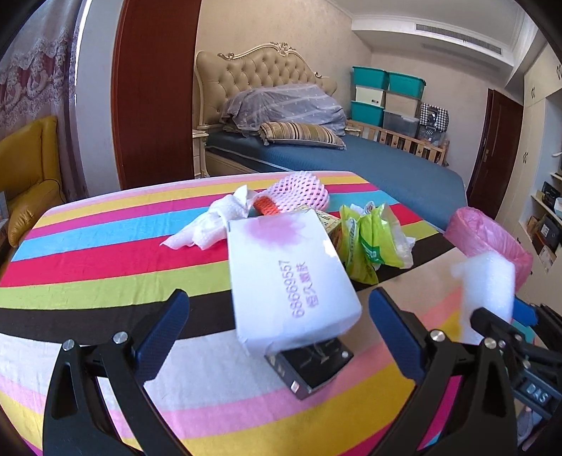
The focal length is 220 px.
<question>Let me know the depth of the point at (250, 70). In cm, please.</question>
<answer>164.4</answer>
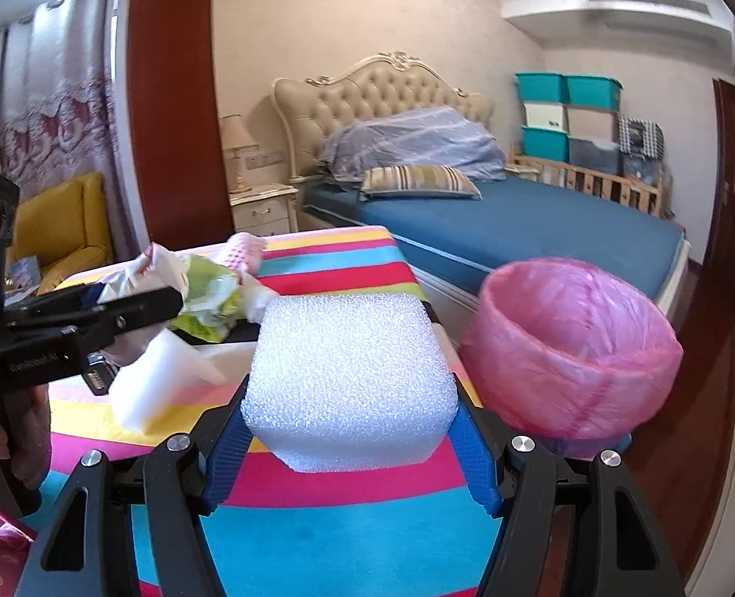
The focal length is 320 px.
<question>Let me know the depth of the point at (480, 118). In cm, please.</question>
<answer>243.6</answer>
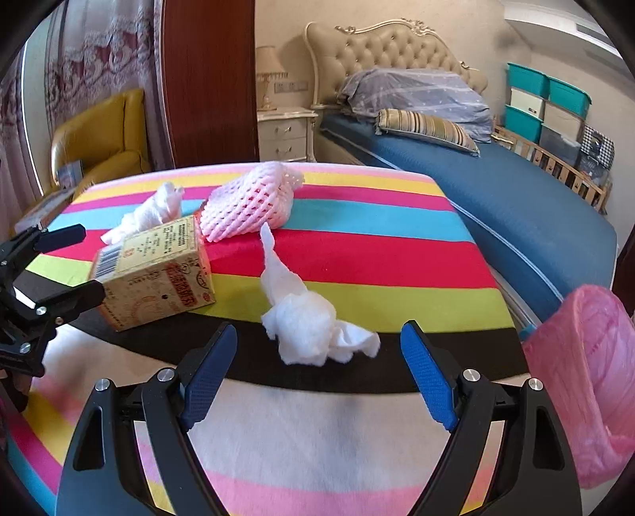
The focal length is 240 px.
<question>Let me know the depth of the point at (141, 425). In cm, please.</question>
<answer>9.5</answer>
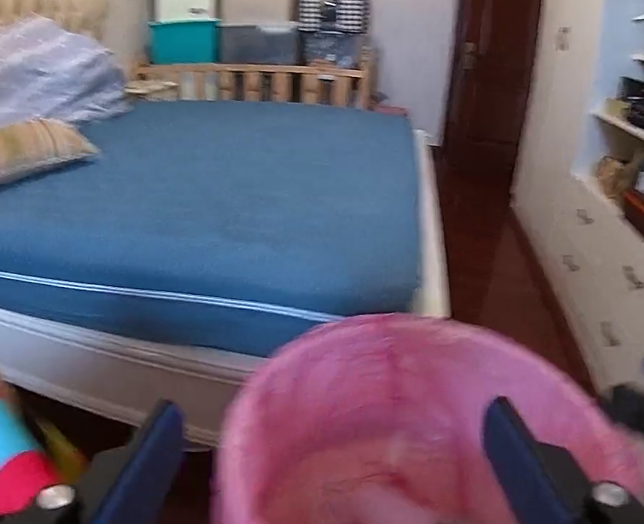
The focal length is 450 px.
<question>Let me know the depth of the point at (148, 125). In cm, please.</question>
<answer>155.2</answer>
